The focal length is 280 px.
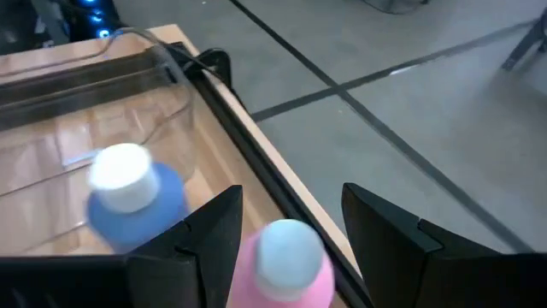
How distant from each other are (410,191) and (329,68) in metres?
1.07

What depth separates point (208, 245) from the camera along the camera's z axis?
6.7 centimetres

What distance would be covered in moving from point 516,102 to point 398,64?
0.81m

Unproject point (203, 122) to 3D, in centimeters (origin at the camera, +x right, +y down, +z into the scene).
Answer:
(-9.3, -3.9, 37.9)

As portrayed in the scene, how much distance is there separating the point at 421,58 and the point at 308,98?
1.12m

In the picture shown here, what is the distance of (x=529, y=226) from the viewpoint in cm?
126.9

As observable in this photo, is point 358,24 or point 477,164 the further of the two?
point 358,24

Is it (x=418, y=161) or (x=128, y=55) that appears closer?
(x=128, y=55)

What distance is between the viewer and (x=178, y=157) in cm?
33.3

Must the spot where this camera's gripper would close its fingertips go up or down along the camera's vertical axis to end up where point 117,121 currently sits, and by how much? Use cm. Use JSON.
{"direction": "up", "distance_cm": 5.9}

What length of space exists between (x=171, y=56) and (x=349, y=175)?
3.722 feet

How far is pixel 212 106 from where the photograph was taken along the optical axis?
391mm

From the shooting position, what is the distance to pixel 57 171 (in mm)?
311

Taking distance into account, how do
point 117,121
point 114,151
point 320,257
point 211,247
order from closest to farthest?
point 211,247, point 320,257, point 114,151, point 117,121

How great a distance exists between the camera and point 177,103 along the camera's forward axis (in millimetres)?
401

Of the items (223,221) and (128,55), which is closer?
(223,221)

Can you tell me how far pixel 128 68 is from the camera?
41.7cm

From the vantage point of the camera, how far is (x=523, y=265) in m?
0.04

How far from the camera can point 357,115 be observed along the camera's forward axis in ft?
5.56

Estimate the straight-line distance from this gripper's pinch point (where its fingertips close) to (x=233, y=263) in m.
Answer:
0.04

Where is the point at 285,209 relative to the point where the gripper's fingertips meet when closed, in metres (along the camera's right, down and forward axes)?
(0.003, 0.041, 0.181)

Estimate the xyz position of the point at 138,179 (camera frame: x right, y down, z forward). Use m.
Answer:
(-0.061, 0.012, 0.125)

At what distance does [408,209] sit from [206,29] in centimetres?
200.6

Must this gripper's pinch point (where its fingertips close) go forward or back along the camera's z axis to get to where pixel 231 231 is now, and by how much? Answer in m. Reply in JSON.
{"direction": "back", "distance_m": 0.023}

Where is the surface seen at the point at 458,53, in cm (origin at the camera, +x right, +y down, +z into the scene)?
(154.5, -81.3, 228.2)

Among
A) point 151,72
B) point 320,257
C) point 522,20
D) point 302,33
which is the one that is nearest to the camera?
point 320,257

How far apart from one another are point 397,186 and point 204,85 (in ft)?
4.01
